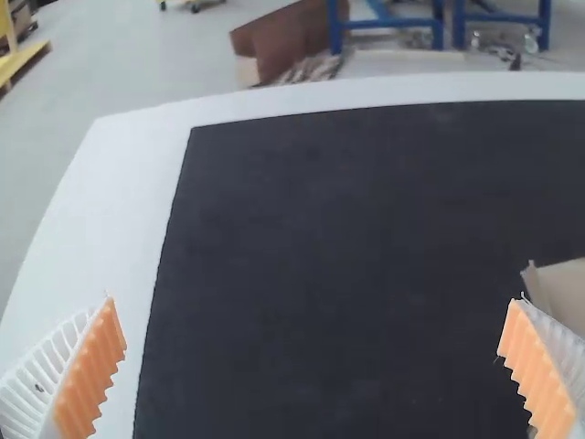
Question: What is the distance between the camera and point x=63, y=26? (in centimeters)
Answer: Roughly 510.3 centimeters from the viewpoint.

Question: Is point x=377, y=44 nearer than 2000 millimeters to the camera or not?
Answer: No.

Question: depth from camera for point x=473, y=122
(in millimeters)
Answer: 867 millimeters or so.

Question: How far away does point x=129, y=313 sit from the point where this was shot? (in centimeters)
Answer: The depth is 58.7 centimeters.

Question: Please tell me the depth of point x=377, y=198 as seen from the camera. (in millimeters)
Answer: That's 714 millimeters.

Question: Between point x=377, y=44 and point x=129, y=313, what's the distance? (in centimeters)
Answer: Straight line: 289.7 centimeters.

